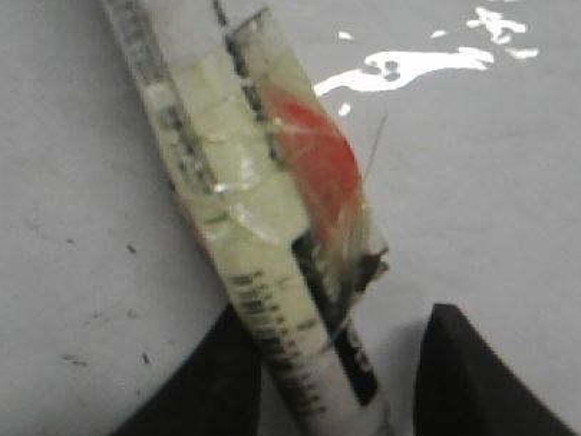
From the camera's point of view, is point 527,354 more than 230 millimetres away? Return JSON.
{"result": false}
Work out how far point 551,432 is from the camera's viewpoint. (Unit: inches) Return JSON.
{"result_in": 3.1}
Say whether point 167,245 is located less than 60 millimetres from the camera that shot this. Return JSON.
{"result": false}
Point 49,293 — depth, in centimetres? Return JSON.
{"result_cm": 12.7}
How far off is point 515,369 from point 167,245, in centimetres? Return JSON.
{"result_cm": 7.1}
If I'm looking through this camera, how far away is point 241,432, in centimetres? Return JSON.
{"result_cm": 9.2}
